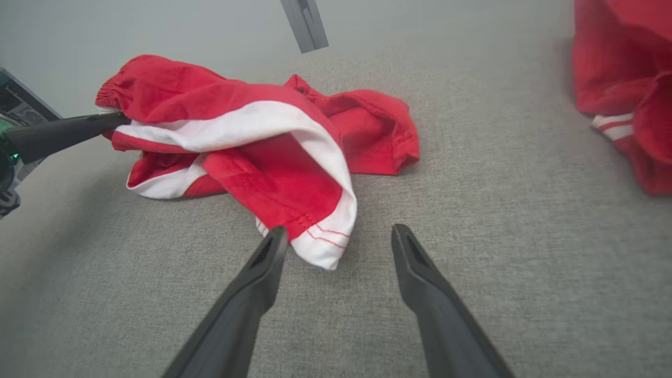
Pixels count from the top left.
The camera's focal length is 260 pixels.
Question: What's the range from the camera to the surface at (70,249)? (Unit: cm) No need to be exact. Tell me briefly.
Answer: Close to 23 cm.

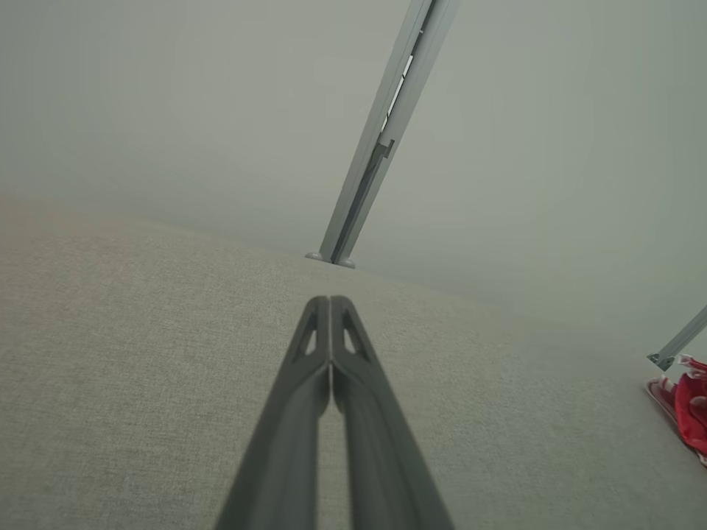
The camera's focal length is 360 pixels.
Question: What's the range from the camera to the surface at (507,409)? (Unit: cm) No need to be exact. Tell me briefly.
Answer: Close to 33 cm.

